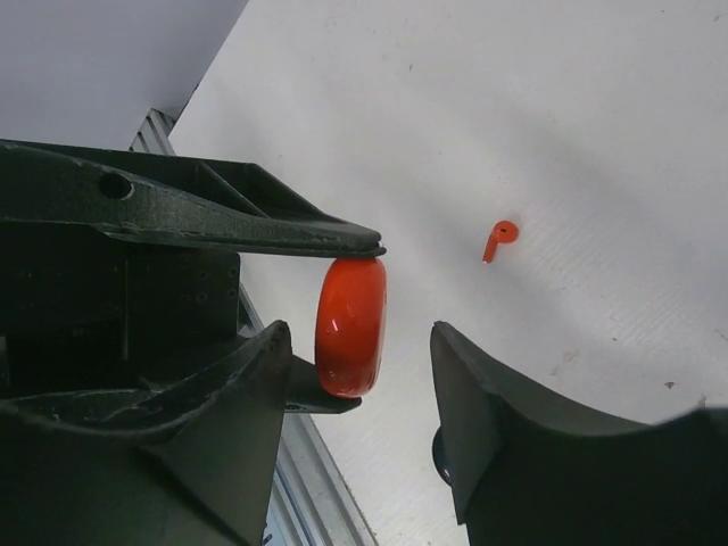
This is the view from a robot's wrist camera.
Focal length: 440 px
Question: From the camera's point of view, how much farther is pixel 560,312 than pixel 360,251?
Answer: I'd say 0.142 m.

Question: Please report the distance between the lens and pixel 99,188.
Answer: Looks like 0.126 m.

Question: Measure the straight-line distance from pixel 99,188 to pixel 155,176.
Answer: That's roughly 0.033 m.

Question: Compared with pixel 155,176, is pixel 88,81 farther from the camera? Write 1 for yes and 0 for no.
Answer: 1

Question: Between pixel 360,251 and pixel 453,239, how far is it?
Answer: They're about 0.206 m apart.

